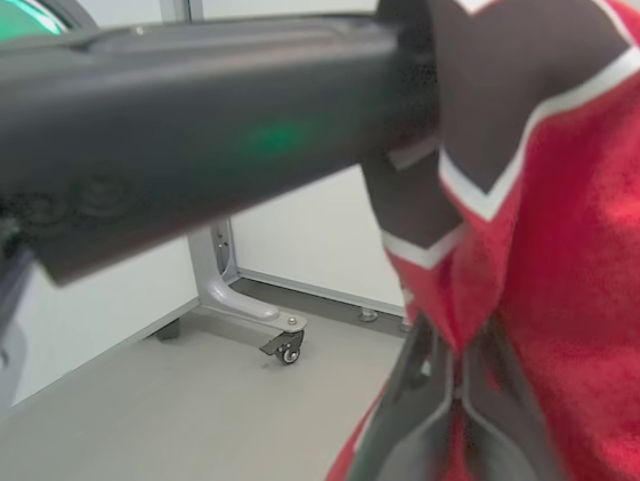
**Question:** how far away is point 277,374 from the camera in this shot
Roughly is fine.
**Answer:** 98 centimeters.

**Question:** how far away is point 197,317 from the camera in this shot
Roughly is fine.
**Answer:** 116 centimeters.

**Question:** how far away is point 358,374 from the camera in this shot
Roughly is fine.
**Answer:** 96 centimeters.

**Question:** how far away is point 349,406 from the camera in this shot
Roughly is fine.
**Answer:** 89 centimeters.

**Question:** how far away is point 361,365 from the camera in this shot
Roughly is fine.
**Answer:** 98 centimeters.

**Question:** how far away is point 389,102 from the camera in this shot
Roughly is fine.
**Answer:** 9 centimeters.

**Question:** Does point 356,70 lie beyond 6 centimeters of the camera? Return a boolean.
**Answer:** True

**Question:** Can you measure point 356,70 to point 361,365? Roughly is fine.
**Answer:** 93 centimeters.

